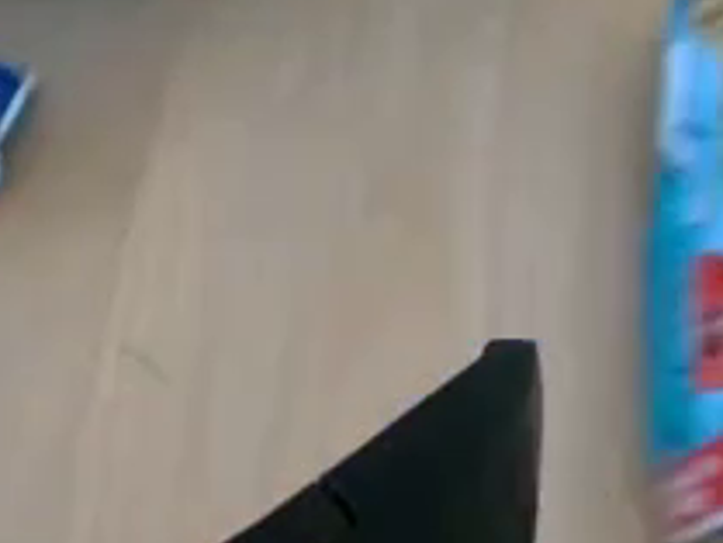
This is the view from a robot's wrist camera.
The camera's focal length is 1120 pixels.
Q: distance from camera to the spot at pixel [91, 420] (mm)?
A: 230 millimeters.
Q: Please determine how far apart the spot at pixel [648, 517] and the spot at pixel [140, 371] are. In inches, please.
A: Around 4.0 inches.
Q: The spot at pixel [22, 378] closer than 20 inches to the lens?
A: Yes.
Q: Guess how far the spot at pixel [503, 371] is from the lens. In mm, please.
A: Approximately 96 millimeters.
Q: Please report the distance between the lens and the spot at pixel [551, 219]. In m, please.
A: Its depth is about 0.237 meters.
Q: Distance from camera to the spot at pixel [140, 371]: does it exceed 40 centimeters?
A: No.
